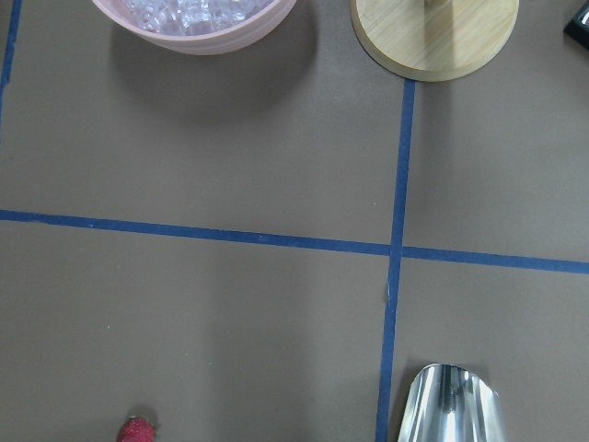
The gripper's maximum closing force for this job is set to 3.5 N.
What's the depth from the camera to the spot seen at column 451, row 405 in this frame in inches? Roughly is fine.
Roughly 14 inches
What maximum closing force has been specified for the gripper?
3.5 N
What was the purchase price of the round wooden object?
The photo cannot show that.
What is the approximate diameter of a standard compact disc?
About 12 centimetres
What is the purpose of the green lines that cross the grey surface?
The lines crossing the grey surface are blue rather than green, and their purpose is not shown.
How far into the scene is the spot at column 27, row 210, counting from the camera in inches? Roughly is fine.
Roughly 17 inches
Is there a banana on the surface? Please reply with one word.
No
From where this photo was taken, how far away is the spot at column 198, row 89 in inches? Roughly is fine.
Roughly 16 inches
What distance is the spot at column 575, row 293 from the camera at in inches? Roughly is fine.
Roughly 15 inches
